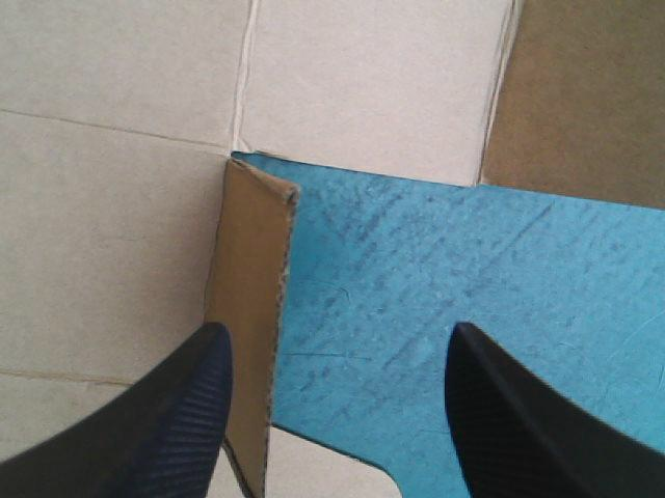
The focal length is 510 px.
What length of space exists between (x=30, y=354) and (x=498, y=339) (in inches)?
7.74

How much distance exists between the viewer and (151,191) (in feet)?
0.67

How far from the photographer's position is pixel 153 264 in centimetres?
20.8

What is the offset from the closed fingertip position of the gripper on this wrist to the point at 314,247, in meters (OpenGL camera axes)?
(-0.009, 0.023, -0.095)

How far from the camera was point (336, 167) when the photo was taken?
0.21 m

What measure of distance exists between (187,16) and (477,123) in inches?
4.93

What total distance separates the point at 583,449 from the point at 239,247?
123 millimetres

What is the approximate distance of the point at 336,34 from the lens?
8.15 inches

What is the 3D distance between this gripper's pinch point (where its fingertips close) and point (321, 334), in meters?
0.10

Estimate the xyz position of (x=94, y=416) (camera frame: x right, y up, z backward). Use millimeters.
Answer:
(-37, -30, -80)

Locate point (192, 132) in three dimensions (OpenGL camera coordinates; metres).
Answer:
(-0.055, 0.037, -0.203)

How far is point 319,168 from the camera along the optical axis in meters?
0.21

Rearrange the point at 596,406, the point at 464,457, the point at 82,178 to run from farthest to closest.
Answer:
1. the point at 596,406
2. the point at 82,178
3. the point at 464,457

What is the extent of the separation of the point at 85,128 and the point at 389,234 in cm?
12.8

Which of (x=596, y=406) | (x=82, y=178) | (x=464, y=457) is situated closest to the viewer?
(x=464, y=457)

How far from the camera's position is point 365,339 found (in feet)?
0.74

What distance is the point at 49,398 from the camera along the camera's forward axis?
208 mm

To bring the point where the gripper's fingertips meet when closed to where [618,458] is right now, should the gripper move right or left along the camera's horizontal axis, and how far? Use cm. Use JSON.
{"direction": "right", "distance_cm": 3.7}

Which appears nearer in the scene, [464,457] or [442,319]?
[464,457]

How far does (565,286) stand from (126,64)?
0.684 feet

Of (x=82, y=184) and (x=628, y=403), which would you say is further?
(x=628, y=403)

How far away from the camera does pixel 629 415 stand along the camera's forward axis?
0.809 feet

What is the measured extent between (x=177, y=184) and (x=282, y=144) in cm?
4.5

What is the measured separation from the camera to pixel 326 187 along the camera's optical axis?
0.21 meters

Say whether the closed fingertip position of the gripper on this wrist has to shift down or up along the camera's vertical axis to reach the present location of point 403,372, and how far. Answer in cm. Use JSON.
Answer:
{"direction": "down", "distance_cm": 3.4}

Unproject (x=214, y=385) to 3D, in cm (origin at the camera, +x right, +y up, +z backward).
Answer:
(-2.4, -3.3, -10.6)
